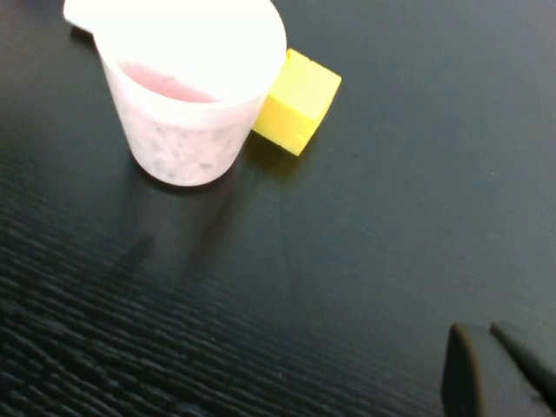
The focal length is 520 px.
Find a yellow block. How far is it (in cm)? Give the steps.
Pixel: (297, 102)
Opposite edges: (275, 143), (316, 63)
Size in pixels = sqrt((316 - 275)**2 + (143 - 63)**2) = 90 px
Real size ~ 5.3 cm
Depth = focal length * real size / size in pixels = 520 * 5.3 / 90 = 30.6 cm
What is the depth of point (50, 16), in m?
0.324
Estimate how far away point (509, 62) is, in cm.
39.7
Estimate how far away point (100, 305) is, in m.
0.258
